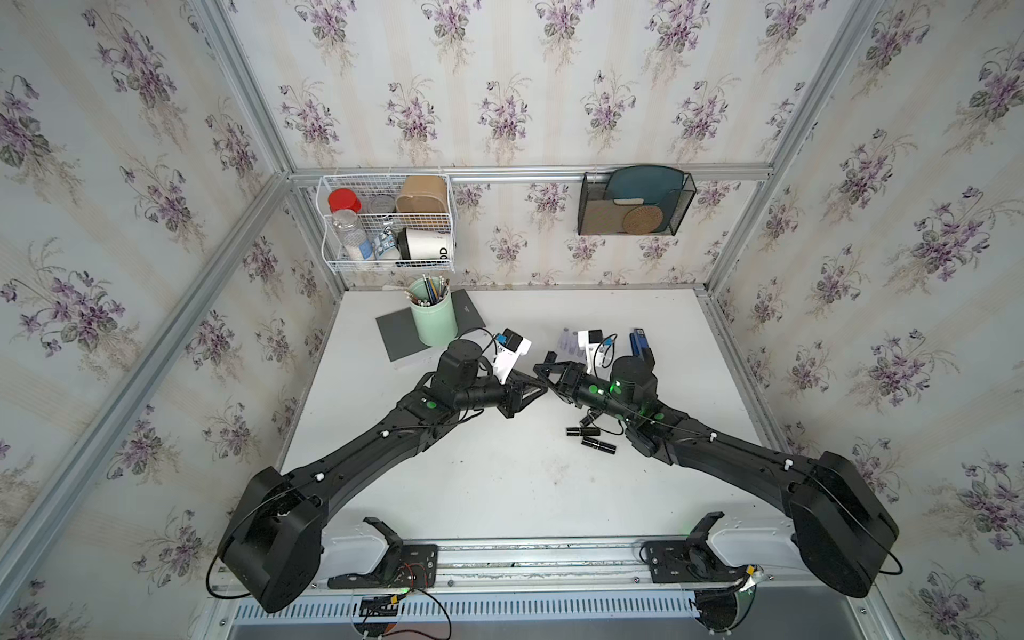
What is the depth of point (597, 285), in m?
1.267
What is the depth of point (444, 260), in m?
0.962
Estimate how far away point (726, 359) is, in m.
1.076
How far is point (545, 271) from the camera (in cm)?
123.6
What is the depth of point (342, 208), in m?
0.901
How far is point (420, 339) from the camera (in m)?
1.045
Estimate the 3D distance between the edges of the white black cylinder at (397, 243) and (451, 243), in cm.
12.8
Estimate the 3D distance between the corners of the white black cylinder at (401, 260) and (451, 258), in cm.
11.9
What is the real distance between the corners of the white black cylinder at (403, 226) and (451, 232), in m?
0.116
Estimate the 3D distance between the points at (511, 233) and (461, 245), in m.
0.155
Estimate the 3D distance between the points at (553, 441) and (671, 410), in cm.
34.0
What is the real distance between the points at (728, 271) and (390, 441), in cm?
111.3
